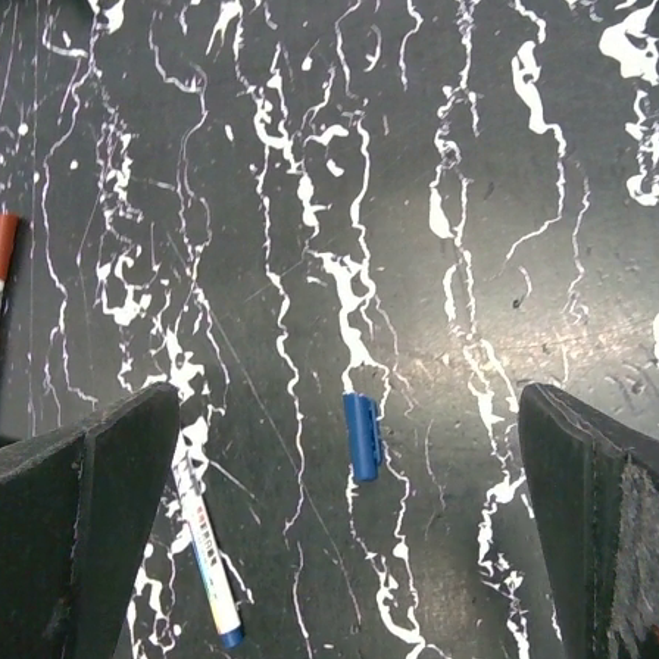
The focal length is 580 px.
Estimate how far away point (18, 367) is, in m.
0.333
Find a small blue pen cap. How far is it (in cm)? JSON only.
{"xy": [359, 408], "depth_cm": 28.0}
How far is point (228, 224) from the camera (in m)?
0.321
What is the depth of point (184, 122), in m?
0.338
